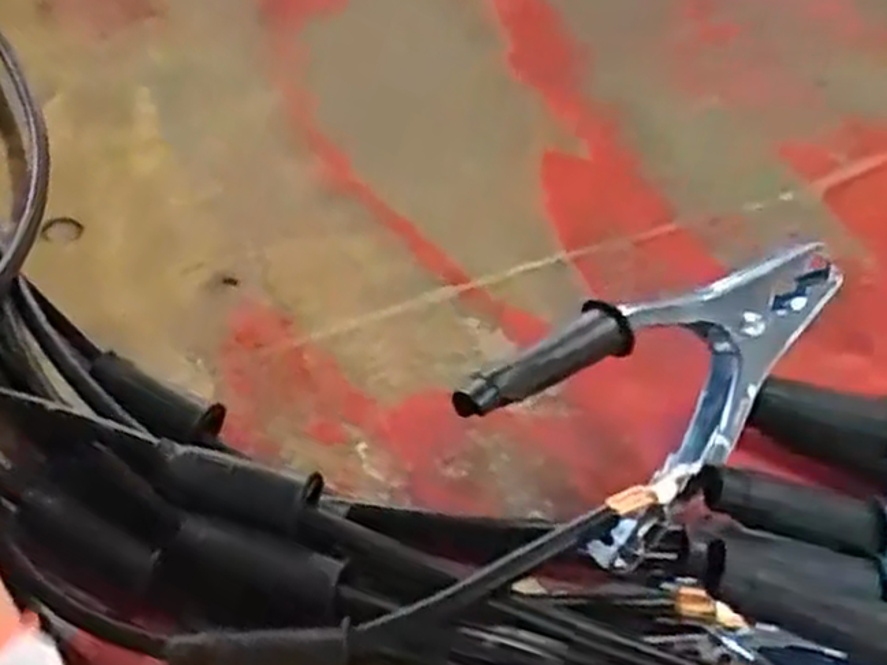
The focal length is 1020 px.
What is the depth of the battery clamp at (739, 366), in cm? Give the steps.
Edge pixels: (452, 400), (842, 275)
Real size ≈ 14.2 cm
Size in pixels = sqrt((842 - 452)^2 + (400 - 275)^2) = 410 px
Depth = focal length * real size / size in pixels = 1020 * 14.2 / 410 = 35.3 cm
